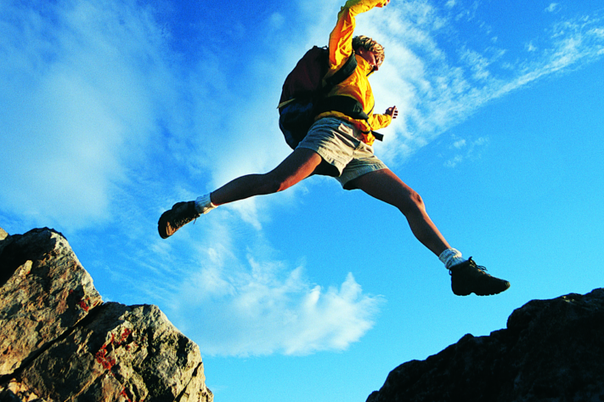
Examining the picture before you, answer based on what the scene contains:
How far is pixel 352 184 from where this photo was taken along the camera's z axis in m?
6.05

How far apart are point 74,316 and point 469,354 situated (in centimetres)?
366

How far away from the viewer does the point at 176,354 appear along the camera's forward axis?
4982 millimetres

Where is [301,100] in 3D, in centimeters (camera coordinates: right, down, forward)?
(-1, -128, 598)

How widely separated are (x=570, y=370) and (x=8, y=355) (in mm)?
4332

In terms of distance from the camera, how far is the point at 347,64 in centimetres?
587

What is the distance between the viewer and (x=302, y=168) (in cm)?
535

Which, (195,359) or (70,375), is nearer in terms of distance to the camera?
(70,375)

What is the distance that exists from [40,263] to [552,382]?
4574mm

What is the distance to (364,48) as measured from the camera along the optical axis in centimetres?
653

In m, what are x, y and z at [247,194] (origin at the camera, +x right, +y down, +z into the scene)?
(-0.60, -0.09, 5.26)

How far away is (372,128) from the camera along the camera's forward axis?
6398 mm

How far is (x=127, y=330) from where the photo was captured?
4.79 m

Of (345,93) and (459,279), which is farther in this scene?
(345,93)

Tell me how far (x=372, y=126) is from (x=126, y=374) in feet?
13.8

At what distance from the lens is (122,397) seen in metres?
4.42

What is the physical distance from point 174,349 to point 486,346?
120 inches

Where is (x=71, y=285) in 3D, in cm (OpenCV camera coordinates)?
(-237, 86, 487)

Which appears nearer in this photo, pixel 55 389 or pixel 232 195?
pixel 55 389

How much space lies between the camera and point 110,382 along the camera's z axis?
4.42 m

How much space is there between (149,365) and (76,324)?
32.7 inches
